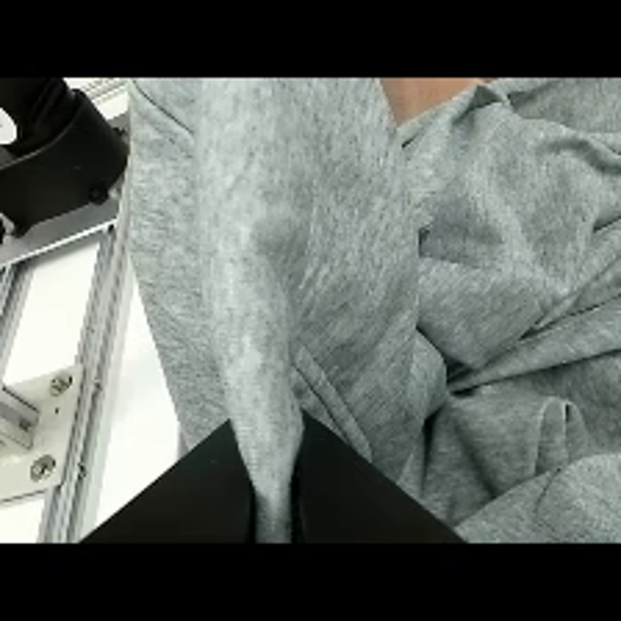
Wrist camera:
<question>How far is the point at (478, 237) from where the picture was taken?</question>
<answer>34.2 cm</answer>
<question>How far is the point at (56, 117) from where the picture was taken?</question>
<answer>61.6 cm</answer>
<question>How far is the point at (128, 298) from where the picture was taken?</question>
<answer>57.4 cm</answer>
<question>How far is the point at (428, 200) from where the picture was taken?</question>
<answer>39.2 cm</answer>
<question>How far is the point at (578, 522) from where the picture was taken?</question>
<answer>24.5 cm</answer>
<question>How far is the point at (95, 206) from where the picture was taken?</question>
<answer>65.4 cm</answer>
